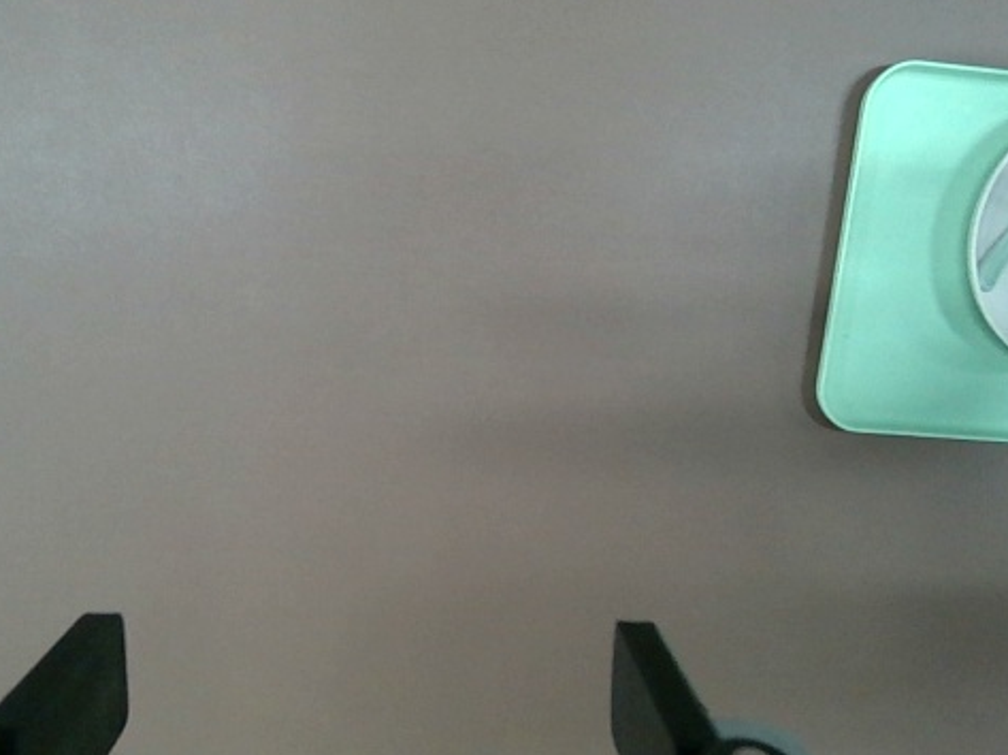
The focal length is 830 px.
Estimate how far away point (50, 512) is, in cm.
58.7
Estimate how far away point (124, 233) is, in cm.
56.1
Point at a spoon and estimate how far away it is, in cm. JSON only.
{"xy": [1000, 254], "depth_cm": 59.2}
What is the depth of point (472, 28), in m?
0.556
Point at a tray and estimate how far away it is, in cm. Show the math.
Pixel: (915, 365)
Edge pixels: (955, 438), (980, 68)
Size in pixels = sqrt((980 - 955)^2 + (438 - 68)^2) = 371 px
Actual size: about 27.0 cm
Distance from the camera = focal length * actual size / size in pixels = 830 * 27.0 / 371 = 60.4 cm
